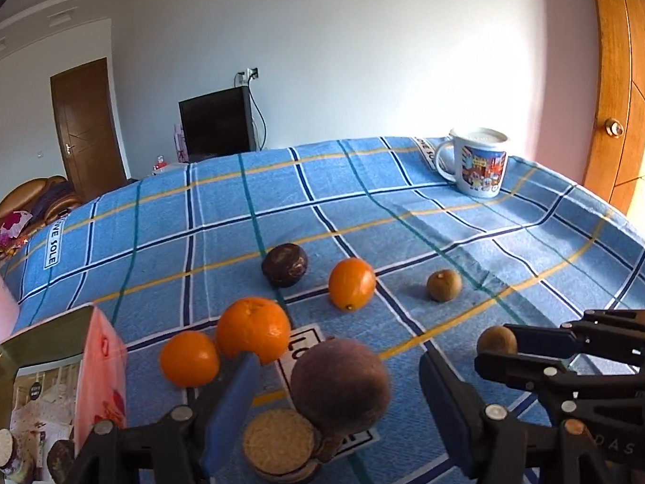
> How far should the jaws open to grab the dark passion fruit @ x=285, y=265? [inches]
1.5
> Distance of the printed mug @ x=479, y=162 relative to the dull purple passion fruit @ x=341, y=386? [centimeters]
37.9
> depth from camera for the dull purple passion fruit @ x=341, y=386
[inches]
4.5
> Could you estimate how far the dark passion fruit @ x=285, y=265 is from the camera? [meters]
0.230
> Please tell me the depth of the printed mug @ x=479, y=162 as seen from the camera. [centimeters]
35.7
